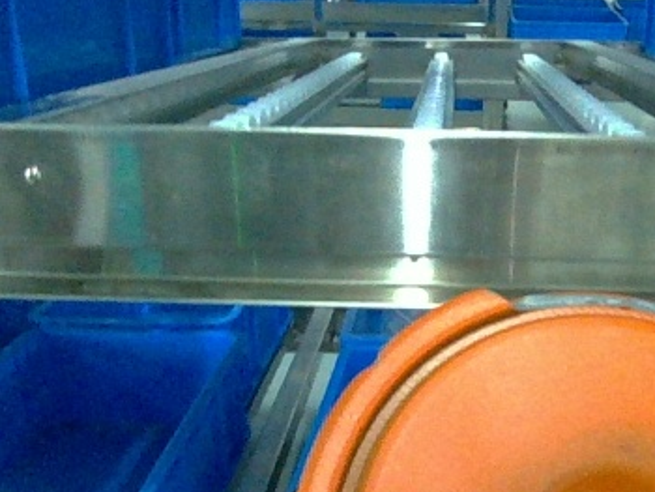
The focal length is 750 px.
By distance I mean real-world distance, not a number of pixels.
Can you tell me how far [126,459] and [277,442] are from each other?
213 millimetres

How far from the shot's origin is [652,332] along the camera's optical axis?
0.063 metres

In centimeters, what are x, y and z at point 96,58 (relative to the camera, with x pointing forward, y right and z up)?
(72.0, -20.4, 16.7)

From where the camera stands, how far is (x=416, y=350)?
0.067 meters

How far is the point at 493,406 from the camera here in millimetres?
64

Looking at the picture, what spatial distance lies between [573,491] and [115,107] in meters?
0.568

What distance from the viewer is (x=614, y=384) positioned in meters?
0.063

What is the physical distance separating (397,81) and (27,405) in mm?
757

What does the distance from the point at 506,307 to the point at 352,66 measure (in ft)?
3.752

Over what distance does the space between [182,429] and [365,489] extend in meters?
0.826

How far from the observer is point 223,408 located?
3.292 feet

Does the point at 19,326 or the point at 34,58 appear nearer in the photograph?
the point at 34,58

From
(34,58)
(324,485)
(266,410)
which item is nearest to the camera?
(324,485)

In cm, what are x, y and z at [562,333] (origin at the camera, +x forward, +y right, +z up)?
(6.4, 2.1, -0.8)

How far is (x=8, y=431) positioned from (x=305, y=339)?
20.07 inches

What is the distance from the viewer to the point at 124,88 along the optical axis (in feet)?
2.176

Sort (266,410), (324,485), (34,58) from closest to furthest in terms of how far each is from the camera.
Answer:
(324,485), (34,58), (266,410)

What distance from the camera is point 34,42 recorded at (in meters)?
0.599

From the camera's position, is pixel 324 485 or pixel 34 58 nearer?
pixel 324 485

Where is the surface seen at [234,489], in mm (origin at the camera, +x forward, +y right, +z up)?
(1006, -122, -325)

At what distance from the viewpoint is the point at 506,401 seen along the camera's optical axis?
64 millimetres

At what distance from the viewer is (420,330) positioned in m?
0.068
